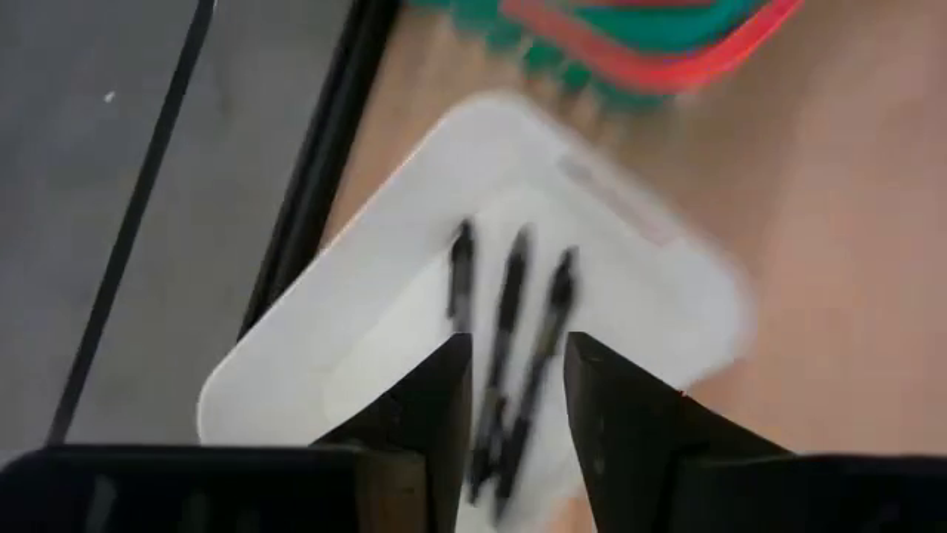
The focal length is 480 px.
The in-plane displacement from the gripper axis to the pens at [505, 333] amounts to 0.3 centimeters to the right and 5.8 centimeters down.
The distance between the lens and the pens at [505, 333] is 24.6 centimeters.
